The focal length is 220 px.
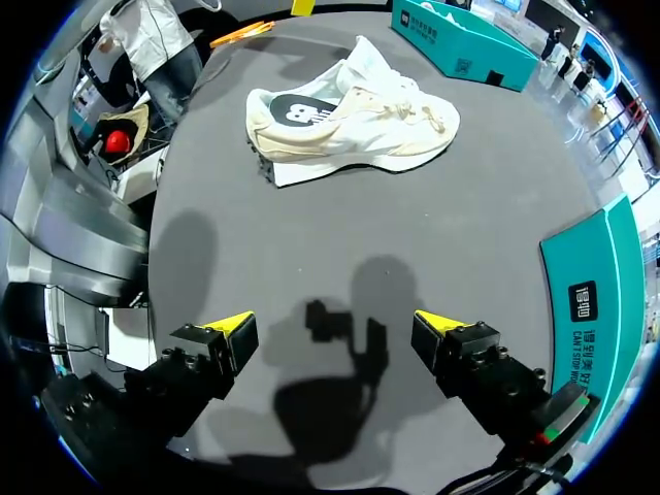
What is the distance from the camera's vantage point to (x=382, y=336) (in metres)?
0.216

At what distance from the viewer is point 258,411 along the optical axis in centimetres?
19.0

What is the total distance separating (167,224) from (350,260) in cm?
28.7

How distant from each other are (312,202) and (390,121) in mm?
135

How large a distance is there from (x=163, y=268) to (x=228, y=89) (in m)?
0.400

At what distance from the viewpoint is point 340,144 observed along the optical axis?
0.224 m

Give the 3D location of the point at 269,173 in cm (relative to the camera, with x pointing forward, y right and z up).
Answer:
(28.3, -8.9, 8.7)

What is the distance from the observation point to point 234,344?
0.256 ft

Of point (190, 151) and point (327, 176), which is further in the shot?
point (190, 151)

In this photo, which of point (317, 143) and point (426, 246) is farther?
point (426, 246)

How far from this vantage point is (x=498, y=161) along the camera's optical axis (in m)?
0.275

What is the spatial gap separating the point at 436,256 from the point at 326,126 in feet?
0.622

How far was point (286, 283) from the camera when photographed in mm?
239

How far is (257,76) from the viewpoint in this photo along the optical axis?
0.373 metres

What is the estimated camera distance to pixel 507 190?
0.259 m

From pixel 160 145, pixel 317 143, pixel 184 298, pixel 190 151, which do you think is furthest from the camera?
pixel 160 145

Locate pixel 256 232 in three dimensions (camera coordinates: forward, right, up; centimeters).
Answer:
(26.0, -9.7, 0.6)
